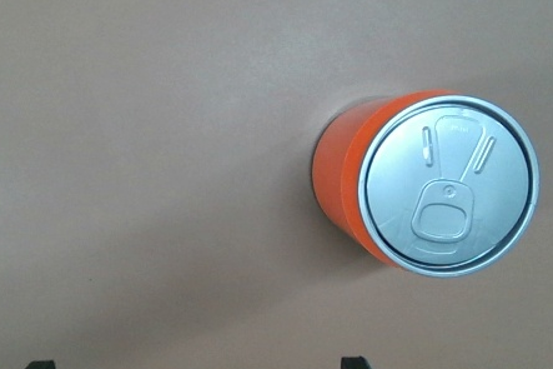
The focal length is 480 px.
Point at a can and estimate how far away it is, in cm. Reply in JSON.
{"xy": [426, 175], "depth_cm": 43.3}
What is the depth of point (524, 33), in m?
0.607
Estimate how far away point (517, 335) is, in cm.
65.9
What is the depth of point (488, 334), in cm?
66.0
